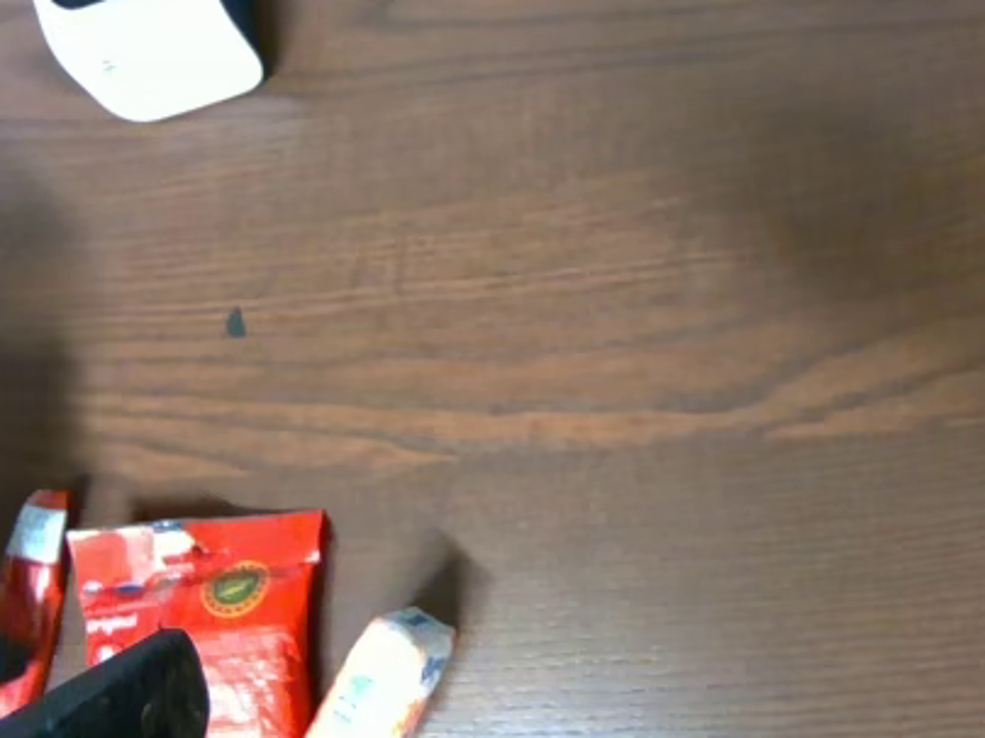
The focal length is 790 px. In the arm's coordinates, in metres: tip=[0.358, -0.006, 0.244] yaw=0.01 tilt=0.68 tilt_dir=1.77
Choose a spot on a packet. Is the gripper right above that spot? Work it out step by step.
Packet: pixel (203, 576)
Spot straight below the gripper: (677, 619)
Error right in the image: about -0.206 m
Error up in the image: about 0.017 m
Image right, in the arm's axes = (cos(yaw), sin(yaw)) = (cos(0.01), sin(0.01)) = (1.000, 0.010)
Image up, in the arm's axes = (-sin(yaw), cos(yaw)) = (-0.010, 1.000)
Move = error right * image right + error up * image up = -0.206 * (1.000, 0.010) + 0.017 * (-0.010, 1.000) = (-0.206, 0.015) m
Target = tip + move = (0.358, -0.006) + (-0.206, 0.015) = (0.152, 0.009) m
Length of the move = sqrt((-0.206)^2 + 0.015^2) = 0.207 m
Lined up (within 0.02 m)? 0.207 >= 0.02, so no
